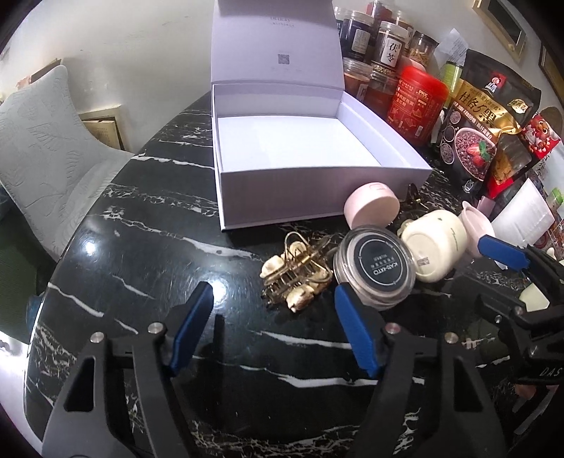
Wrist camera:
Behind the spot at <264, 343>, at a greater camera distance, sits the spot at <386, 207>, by 3.7cm.
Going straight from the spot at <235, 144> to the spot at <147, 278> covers 18.7cm.
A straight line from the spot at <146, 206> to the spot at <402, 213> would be 25.2cm long.
